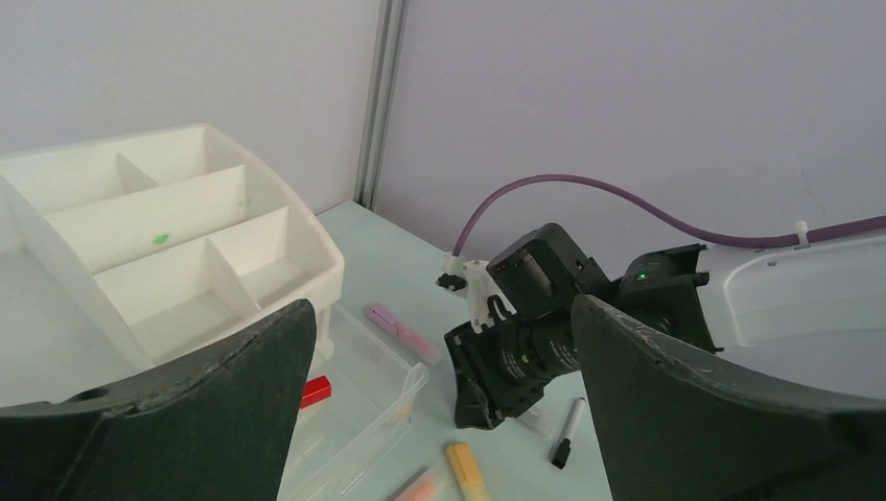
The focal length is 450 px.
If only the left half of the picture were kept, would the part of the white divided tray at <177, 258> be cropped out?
no
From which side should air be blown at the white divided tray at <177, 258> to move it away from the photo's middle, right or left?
right
